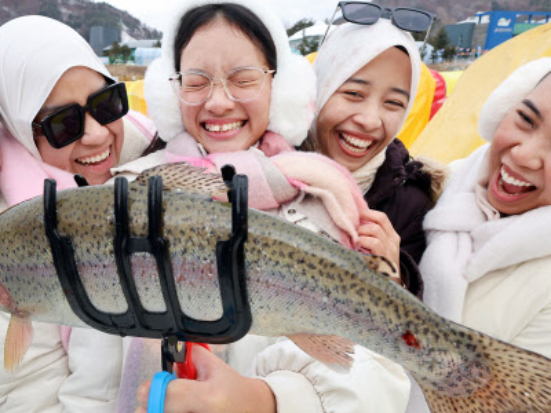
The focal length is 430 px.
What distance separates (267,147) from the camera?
6.14 ft

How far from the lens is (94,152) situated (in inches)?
71.6

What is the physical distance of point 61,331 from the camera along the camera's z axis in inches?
58.9

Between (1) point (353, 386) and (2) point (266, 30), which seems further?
(2) point (266, 30)

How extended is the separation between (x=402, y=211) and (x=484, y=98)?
3163mm

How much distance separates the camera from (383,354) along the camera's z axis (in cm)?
110

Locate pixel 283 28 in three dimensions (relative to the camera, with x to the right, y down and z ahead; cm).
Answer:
(2, -85, 210)

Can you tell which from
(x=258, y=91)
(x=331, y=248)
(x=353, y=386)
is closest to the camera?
(x=331, y=248)

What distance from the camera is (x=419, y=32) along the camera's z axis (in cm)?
241

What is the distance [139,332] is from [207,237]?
304mm

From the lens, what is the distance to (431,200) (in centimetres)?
245

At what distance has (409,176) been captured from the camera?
237cm

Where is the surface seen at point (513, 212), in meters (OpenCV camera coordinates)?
(1.01, 0.03, 2.07)

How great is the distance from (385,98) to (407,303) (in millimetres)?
1347

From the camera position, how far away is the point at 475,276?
198 cm

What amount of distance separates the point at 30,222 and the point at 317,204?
3.15ft

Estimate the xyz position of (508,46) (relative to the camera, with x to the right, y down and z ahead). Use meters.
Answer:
(2.47, -1.73, 5.19)

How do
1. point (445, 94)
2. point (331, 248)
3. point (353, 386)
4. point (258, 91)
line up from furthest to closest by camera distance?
point (445, 94) > point (258, 91) > point (353, 386) > point (331, 248)

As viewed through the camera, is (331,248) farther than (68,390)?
No

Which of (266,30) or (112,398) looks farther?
(266,30)

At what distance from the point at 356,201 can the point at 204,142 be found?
25.9 inches

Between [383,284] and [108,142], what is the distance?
54.5 inches

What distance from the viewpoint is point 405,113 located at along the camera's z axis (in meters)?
2.23
